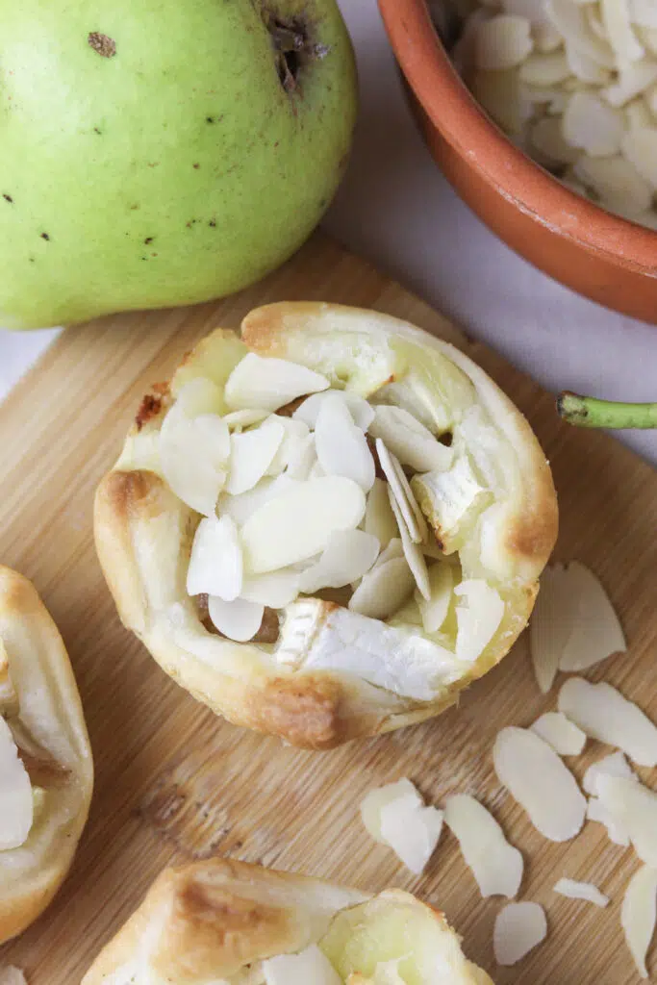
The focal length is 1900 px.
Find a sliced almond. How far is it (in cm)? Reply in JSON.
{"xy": [550, 623], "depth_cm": 30.1}
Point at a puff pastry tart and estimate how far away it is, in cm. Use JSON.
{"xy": [324, 524], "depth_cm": 27.7}
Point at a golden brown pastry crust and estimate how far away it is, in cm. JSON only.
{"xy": [169, 531], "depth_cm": 28.2}
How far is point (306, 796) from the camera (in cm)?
29.9
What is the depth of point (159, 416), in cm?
28.7
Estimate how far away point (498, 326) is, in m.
0.31
